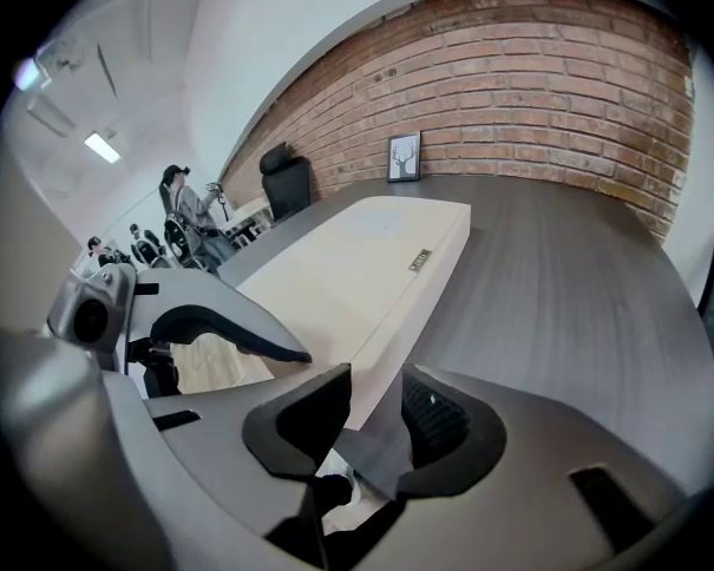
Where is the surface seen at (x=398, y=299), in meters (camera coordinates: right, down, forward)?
(0.033, 0.011, 0.141)

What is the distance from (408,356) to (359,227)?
0.177 meters

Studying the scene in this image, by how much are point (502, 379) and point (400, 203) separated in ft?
0.891

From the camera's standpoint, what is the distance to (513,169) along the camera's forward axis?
1.276ft

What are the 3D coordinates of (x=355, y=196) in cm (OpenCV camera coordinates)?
(-0.9, -35.4, 66.1)

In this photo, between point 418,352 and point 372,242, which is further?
point 372,242

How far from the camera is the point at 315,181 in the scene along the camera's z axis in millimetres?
1102

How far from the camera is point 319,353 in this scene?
0.130 meters

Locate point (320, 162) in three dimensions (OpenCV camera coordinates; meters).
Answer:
(-0.238, -0.758, 0.958)

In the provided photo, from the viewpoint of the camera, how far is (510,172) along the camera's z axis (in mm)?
405

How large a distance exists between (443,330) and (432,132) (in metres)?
0.714

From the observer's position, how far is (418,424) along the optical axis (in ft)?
0.271

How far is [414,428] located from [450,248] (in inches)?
6.64

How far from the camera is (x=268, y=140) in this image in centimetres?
111.9

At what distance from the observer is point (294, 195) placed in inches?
45.42

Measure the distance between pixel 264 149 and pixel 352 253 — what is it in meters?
1.722

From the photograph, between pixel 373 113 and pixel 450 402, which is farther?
pixel 373 113

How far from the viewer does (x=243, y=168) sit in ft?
5.627

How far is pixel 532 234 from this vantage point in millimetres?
212

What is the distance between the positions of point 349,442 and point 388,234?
0.215 metres

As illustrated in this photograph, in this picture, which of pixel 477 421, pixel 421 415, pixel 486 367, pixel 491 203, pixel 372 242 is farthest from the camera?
pixel 491 203

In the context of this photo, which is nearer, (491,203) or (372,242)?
(372,242)

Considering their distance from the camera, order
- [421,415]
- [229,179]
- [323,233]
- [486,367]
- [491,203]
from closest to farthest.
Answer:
[421,415]
[486,367]
[323,233]
[491,203]
[229,179]
